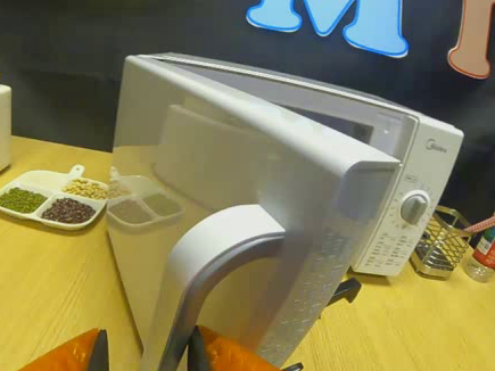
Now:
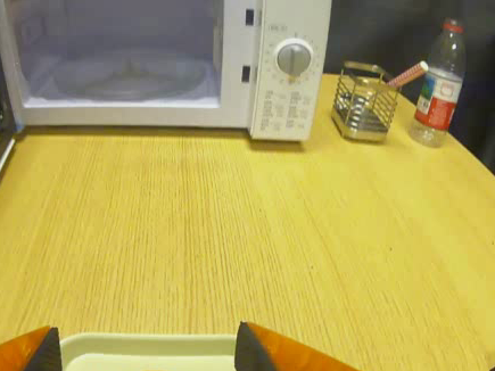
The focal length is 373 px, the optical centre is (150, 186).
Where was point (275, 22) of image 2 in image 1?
[411, 173]
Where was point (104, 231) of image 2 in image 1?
hidden
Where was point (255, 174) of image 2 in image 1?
[358, 308]
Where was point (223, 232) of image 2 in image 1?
[342, 364]
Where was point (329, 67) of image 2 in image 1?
hidden
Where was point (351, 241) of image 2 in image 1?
out of view
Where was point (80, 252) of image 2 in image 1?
out of view
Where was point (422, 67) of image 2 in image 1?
out of view
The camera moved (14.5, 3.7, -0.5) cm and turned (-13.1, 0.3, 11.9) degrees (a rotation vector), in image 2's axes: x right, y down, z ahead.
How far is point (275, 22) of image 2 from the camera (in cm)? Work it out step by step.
In image 1: (411, 173)
Lens distortion: too large to triangulate
Depth by eye ~ 33.4 cm
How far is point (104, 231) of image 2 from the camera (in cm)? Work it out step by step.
In image 1: hidden, so can't triangulate
Depth by eye ~ 32.4 cm
